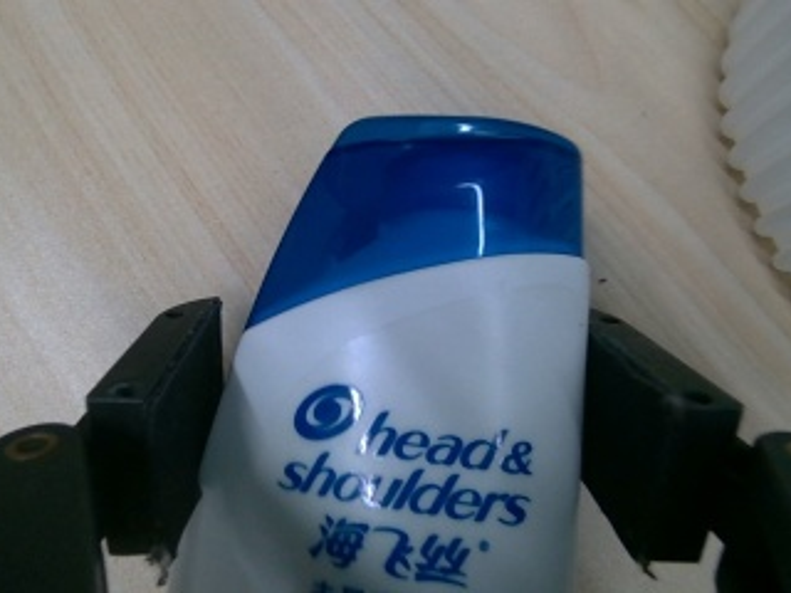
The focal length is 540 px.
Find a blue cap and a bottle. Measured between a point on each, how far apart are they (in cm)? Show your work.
Blue cap: at (438, 191), depth ≈ 7.6 cm
Bottle: at (391, 468), depth ≈ 6.8 cm
Gap across the image ≈ 3.7 cm
Depth gap = 7.6 - 6.8 = 0.8 cm
Straight-line distance = √(gap across the image² + depth gap²) = √(3.7² + 0.8²) = 3.8 cm
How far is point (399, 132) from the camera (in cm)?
7.9
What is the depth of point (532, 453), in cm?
6.9
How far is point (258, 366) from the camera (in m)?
0.076
